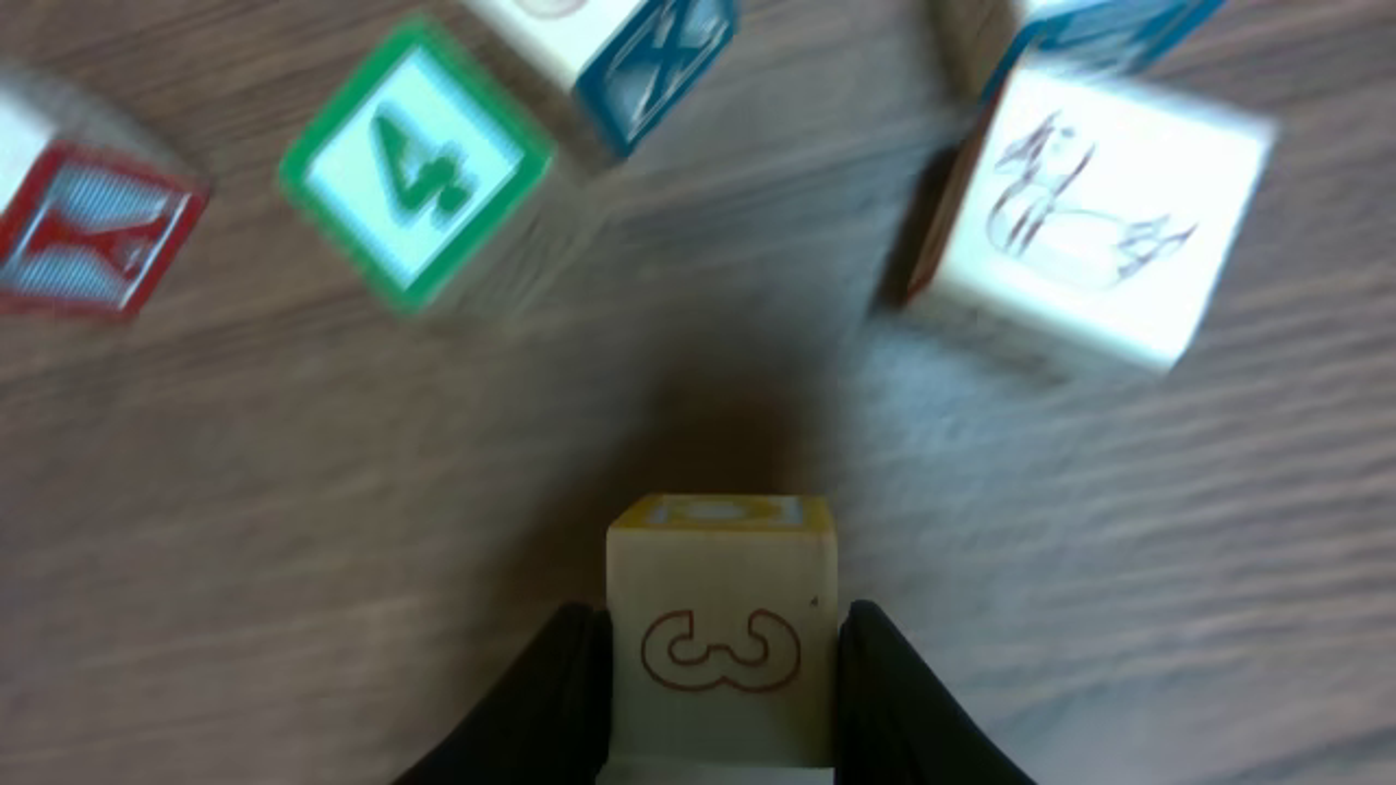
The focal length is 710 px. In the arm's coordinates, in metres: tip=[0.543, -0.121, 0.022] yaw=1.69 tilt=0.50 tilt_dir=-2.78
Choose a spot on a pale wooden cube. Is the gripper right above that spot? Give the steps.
Pale wooden cube: pixel (720, 559)
Spot straight below the gripper: (693, 645)
Gap right in the picture ≈ 0.005 m
Gap up in the picture ≈ 0.014 m
Picture right, in the arm's axes = (cos(yaw), sin(yaw)) = (cos(1.69), sin(1.69)) = (-0.119, 0.993)
Picture up, in the arm's axes = (-sin(yaw), cos(yaw)) = (-0.993, -0.119)
Move = gap right · picture right + gap up · picture up = 0.005 · (-0.119, 0.993) + 0.014 · (-0.993, -0.119) = (-0.014, 0.003) m
Goal = tip + move = (0.543, -0.121) + (-0.014, 0.003) = (0.529, -0.118) m
Length of the move = √((-0.014)² + 0.003²) = 0.014 m
Lined up (within 0.02 m)? 0.014 < 0.02, so yes
